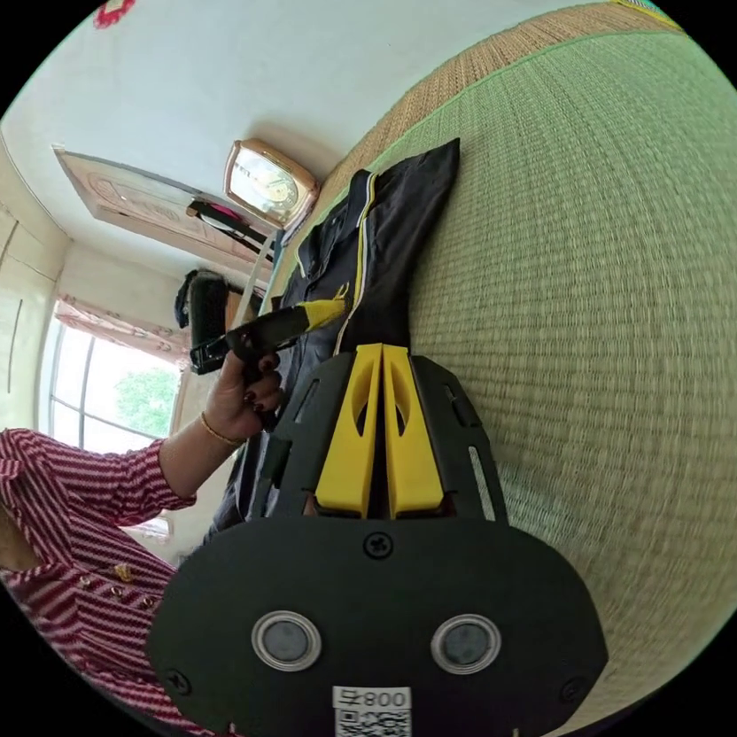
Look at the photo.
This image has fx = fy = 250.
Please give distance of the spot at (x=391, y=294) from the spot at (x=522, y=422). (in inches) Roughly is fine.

About 7 in apart.

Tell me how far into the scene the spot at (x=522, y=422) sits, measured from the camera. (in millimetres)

The camera is 131 mm from the spot at (x=522, y=422).

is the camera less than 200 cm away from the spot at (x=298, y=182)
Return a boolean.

True

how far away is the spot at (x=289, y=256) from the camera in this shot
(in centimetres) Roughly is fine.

It's 102 cm away.

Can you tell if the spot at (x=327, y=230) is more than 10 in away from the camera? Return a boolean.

True

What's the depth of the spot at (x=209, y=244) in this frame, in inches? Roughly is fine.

80 in or so.

